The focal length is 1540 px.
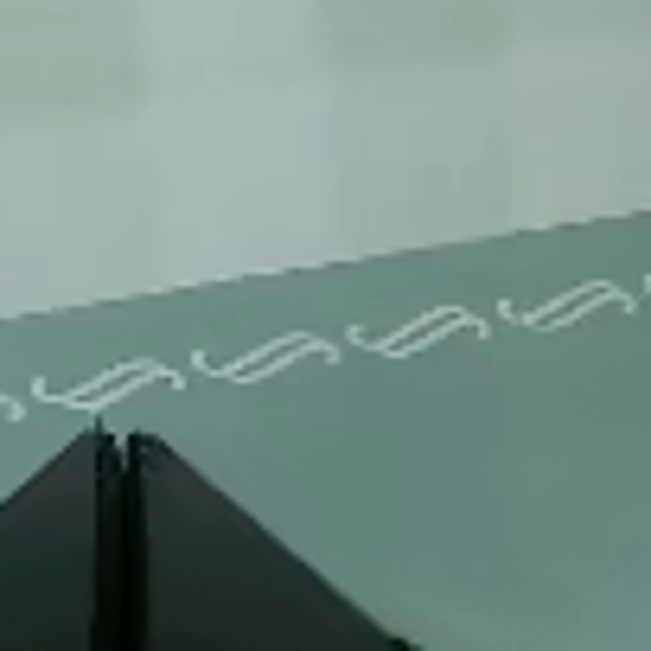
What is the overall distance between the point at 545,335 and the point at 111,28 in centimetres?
11.9

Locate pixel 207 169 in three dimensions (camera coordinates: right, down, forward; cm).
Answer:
(-2.4, -3.2, 31.7)

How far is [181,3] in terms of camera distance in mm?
307

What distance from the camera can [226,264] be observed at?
0.323 m

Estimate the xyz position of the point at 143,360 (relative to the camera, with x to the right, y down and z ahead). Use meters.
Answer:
(-0.038, 0.007, 0.322)

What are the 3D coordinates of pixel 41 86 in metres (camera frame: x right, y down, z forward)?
(-0.057, -0.048, 0.302)

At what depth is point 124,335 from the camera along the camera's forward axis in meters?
0.320

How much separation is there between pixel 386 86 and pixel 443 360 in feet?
0.204

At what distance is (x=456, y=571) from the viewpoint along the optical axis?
0.355m

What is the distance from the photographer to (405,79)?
32.5 centimetres

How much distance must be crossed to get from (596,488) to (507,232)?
2.55 inches

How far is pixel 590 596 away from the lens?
367 mm

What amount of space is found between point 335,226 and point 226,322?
3.1cm

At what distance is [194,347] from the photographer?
1.066 feet

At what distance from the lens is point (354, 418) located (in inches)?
13.37

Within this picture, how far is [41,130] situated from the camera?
0.999ft

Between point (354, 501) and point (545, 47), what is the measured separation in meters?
0.107

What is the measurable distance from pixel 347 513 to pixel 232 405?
0.123 ft
